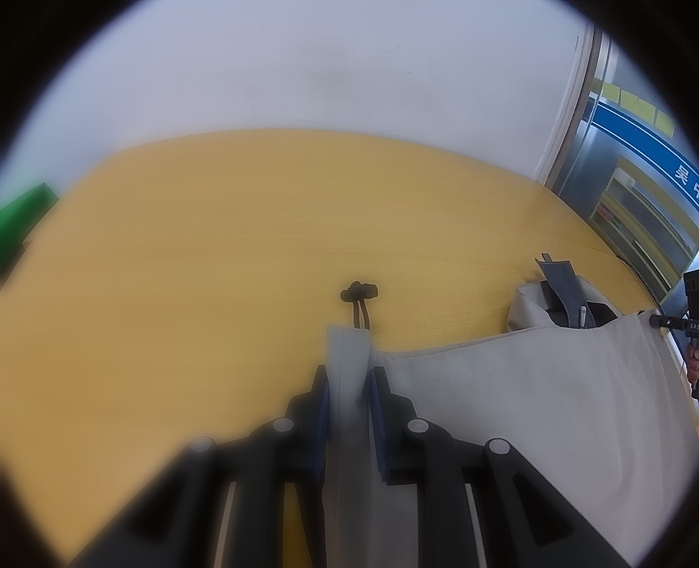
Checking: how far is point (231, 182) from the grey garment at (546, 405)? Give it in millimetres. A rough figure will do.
409 mm.

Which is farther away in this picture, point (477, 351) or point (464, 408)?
Point (477, 351).

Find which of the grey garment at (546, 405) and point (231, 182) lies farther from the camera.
Point (231, 182).

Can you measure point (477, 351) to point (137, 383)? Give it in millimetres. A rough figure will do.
230 mm.

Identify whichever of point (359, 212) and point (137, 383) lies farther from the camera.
Point (359, 212).

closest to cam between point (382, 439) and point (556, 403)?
Point (382, 439).

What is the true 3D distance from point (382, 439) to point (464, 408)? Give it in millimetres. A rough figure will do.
98 mm.

